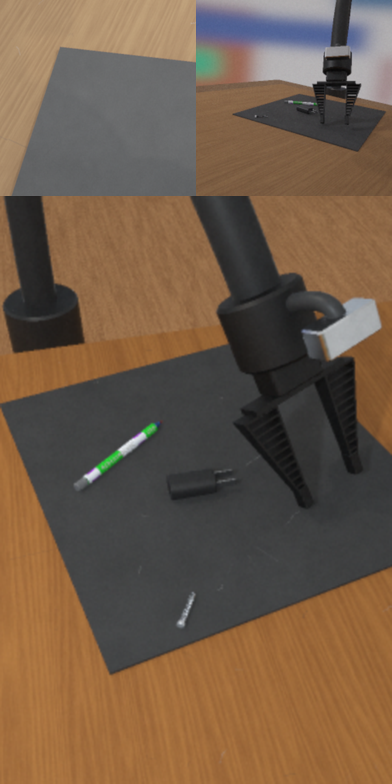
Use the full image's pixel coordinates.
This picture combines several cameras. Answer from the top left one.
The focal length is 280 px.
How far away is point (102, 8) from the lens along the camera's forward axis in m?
0.200

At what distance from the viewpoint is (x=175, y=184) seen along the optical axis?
0.475ft

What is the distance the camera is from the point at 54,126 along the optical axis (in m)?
0.174

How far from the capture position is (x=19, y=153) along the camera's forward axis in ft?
0.578

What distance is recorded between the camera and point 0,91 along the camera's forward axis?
0.641 feet

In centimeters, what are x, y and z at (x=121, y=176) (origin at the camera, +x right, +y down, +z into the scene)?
(1.3, 4.3, 15.3)

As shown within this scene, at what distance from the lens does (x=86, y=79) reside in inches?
7.07

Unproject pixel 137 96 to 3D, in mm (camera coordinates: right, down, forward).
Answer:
(24, -1, 167)

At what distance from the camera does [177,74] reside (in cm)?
16.5

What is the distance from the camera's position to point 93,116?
6.68 inches

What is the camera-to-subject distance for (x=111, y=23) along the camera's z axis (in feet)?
0.633
